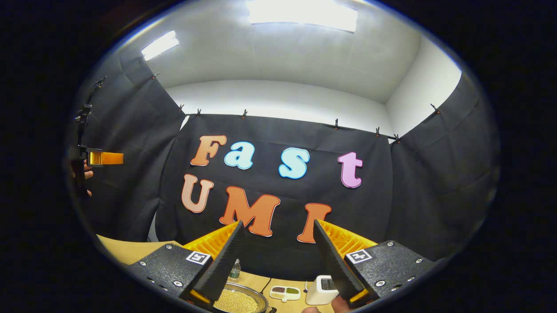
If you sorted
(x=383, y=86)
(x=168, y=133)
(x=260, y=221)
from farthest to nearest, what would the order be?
(x=383, y=86) → (x=168, y=133) → (x=260, y=221)

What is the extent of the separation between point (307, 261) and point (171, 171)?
1241mm

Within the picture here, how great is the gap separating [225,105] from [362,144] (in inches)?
77.03

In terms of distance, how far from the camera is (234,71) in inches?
80.13

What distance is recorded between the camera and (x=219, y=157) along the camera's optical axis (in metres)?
0.937

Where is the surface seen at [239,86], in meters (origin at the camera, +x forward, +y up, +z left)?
(2.153, 1.417, 0.687)

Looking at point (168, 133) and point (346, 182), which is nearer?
point (346, 182)

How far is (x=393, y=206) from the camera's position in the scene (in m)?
0.644

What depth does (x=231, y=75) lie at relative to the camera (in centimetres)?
214.6

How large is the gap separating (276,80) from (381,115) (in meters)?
1.966

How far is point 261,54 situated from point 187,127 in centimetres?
167.1

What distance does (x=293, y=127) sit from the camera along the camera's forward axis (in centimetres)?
101.5

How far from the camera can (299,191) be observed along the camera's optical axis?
2.615 feet

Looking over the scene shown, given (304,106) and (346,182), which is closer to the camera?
(346,182)

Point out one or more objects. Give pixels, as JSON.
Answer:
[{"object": "water bottle", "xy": [235, 270]}, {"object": "pot", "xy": [237, 301]}, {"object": "white box-shaped appliance", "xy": [320, 290]}]

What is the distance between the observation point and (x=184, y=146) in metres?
1.003

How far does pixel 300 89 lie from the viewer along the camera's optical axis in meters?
2.079

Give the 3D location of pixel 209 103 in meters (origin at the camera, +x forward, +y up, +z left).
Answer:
(2.010, 1.011, 1.144)
